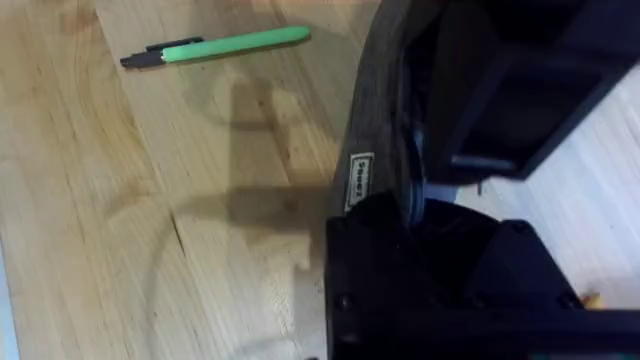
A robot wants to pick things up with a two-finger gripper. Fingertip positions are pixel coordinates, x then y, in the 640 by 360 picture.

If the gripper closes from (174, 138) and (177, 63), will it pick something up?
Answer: No

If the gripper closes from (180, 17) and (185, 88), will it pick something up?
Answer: Yes

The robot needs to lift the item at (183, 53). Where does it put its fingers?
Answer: [[214, 22], [249, 73]]

